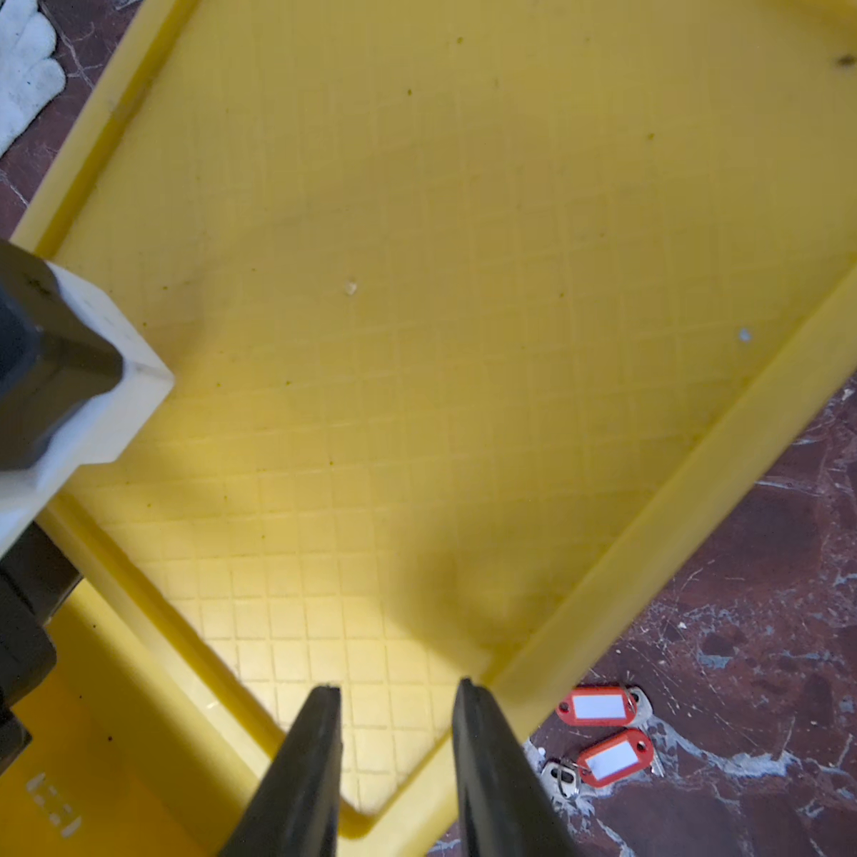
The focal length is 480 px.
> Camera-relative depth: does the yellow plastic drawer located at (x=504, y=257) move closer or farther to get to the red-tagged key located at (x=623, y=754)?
farther
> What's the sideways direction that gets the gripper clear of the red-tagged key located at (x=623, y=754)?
left
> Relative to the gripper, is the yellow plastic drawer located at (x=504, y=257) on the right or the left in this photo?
right
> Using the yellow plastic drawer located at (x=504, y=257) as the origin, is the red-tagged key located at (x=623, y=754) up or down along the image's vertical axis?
down
